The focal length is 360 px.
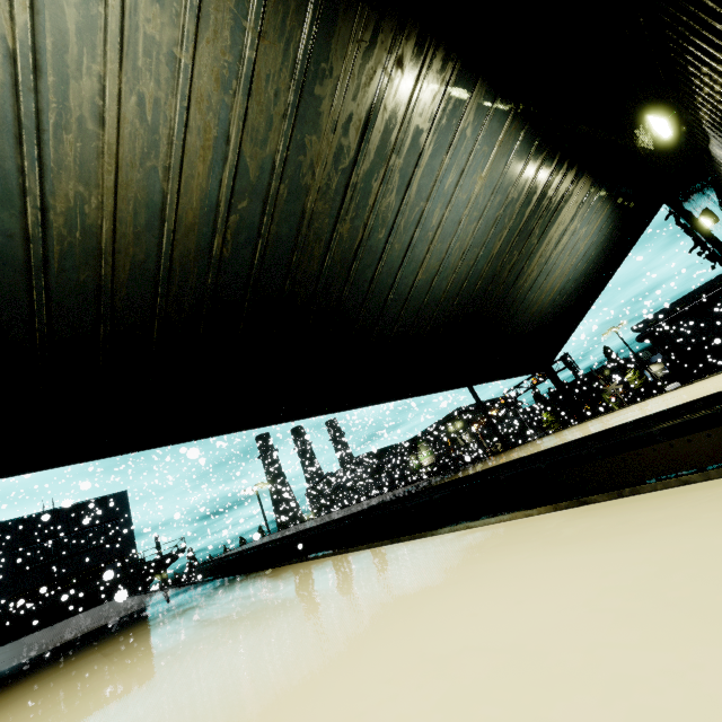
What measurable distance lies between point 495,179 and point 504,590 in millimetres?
6376

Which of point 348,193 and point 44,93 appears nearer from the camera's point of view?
point 44,93

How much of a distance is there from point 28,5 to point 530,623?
3.96m

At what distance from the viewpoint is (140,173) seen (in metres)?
3.09

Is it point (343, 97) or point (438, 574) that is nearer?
point (438, 574)

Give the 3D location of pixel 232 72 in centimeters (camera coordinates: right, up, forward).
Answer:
(-109, 245, 307)

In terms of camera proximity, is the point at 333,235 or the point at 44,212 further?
the point at 333,235

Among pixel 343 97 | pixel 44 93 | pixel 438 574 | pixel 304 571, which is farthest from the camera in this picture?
pixel 343 97

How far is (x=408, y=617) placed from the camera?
849 mm

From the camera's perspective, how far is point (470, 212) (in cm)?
593

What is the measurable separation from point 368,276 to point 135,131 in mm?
3187

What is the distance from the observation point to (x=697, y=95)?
2.89m

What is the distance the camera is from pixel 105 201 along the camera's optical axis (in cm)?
306

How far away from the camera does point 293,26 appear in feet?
10.3

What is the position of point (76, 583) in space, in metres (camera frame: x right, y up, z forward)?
(-23.08, -18.05, 29.25)

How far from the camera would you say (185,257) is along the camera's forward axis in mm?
3695

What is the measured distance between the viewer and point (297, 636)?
3.36 feet

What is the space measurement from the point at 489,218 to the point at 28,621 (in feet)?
132

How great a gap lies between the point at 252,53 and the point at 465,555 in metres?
3.97

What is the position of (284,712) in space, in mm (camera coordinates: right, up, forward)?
(-137, -633, 650)

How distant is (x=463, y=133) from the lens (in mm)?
4902

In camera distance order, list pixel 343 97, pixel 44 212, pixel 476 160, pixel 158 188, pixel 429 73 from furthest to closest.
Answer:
pixel 476 160
pixel 429 73
pixel 343 97
pixel 158 188
pixel 44 212

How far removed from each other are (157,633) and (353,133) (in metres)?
4.61
